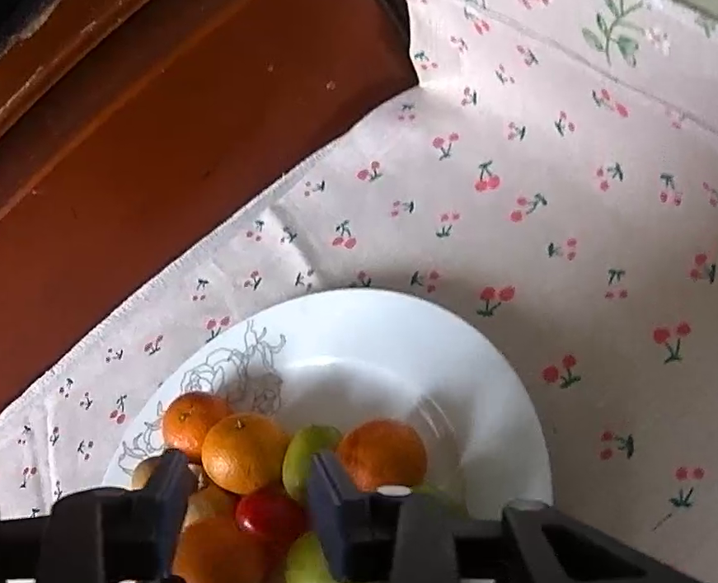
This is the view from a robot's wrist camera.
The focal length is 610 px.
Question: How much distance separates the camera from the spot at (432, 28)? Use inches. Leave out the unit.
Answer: 11.8

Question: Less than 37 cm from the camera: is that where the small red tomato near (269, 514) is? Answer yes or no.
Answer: Yes

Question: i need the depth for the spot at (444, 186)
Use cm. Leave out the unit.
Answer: 29.3

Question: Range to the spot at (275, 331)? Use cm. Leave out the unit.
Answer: 27.3

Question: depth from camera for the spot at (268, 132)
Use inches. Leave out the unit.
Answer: 13.0

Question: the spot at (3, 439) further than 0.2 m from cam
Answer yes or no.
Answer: Yes

